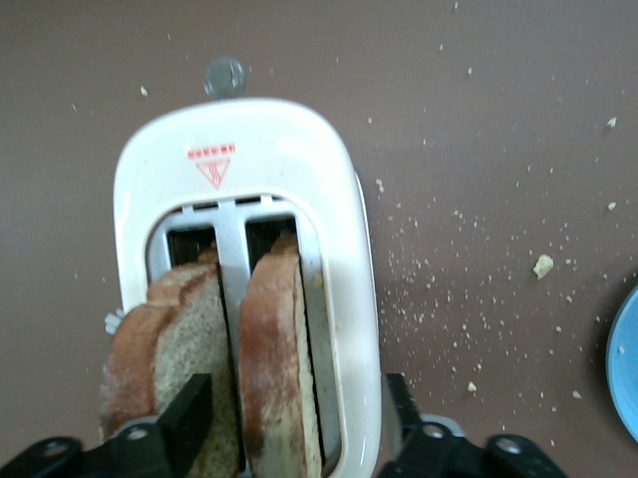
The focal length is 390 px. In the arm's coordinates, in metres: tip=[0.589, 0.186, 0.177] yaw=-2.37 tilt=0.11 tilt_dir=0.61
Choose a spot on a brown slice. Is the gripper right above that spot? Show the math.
Brown slice: pixel (280, 358)
Spot straight below the gripper: (298, 389)
Error right in the image ≈ 0.002 m
Error up in the image ≈ 0.029 m
Image right, in the arm's axes = (cos(yaw), sin(yaw)) = (cos(-2.37), sin(-2.37)) = (-0.717, -0.697)
Image up, in the arm's axes = (-sin(yaw), cos(yaw)) = (0.697, -0.717)
Move = error right × image right + error up × image up = 0.002 × (-0.717, -0.697) + 0.029 × (0.697, -0.717) = (0.019, -0.022) m
Goal = tip + move = (0.589, 0.186) + (0.019, -0.022) = (0.608, 0.164) m
Distance to move = √(0.019² + (-0.022)²) = 0.029 m
Lined up (within 0.02 m)? 0.029 ≥ 0.02, so no
